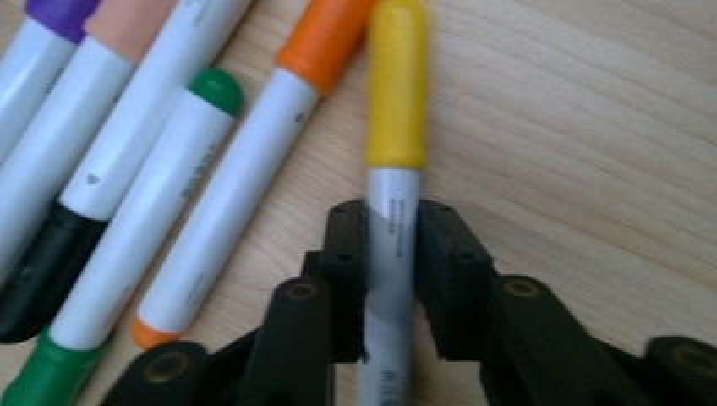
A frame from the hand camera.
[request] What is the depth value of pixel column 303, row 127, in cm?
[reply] 11.2cm
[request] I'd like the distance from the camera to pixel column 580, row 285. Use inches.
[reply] 4.3in
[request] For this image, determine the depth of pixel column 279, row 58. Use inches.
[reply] 3.8in
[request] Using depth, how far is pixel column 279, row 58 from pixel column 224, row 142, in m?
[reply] 0.033m
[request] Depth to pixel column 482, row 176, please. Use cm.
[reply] 10.9cm
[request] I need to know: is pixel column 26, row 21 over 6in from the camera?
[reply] nope
